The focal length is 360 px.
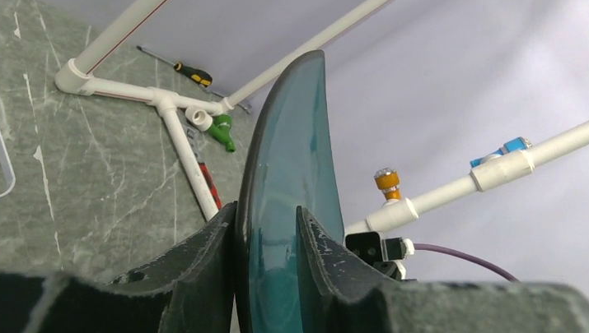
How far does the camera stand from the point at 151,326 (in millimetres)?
50

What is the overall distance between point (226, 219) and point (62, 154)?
42.7 cm

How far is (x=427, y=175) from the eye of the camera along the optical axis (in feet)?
2.674

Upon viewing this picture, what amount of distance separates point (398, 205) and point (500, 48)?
52.3cm

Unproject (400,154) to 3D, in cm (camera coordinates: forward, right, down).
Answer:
(84.5, 25.0, -2.9)

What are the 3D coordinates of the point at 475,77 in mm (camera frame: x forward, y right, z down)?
(797, 401, -197)

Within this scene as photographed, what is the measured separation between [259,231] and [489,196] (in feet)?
2.494

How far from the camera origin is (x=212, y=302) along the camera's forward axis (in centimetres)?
8.3

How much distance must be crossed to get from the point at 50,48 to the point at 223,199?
379 mm

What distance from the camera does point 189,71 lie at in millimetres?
808

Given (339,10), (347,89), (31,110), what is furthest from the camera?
(347,89)

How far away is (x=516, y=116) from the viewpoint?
2.480 ft

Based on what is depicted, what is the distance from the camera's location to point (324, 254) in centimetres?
9.2

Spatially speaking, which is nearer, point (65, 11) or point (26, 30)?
point (26, 30)

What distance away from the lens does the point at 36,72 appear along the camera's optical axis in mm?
472

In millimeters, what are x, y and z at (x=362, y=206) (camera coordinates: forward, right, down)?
(870, 164, 98)

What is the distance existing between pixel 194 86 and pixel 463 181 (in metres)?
0.617

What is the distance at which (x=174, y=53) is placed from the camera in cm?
76.3

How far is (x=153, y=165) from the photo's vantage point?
58.1 cm

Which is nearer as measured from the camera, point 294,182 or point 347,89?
point 294,182

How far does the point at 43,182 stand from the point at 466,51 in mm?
842

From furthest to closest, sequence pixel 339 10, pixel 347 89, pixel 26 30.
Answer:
pixel 347 89
pixel 339 10
pixel 26 30

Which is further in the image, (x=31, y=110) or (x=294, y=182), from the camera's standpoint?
(x=31, y=110)
